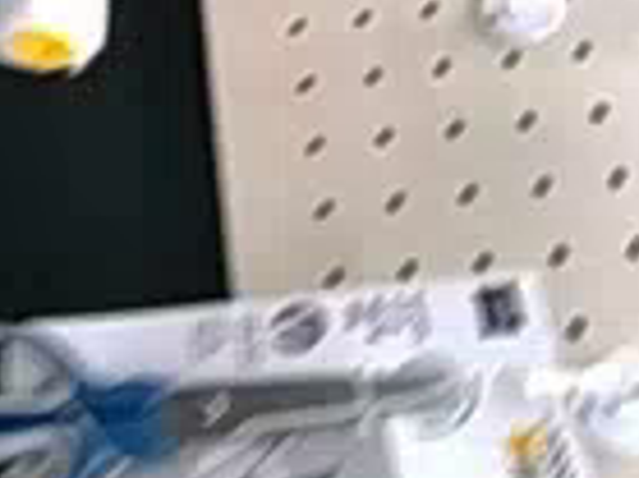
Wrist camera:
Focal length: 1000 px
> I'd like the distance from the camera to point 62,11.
33.5 cm
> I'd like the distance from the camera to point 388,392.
33.4 cm
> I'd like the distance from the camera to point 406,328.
34.8 cm
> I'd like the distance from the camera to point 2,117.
51.3 cm
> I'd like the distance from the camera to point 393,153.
43.2 cm
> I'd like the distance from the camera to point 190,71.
51.3 cm
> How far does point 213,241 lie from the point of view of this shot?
48.9 cm
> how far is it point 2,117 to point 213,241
13.6 cm
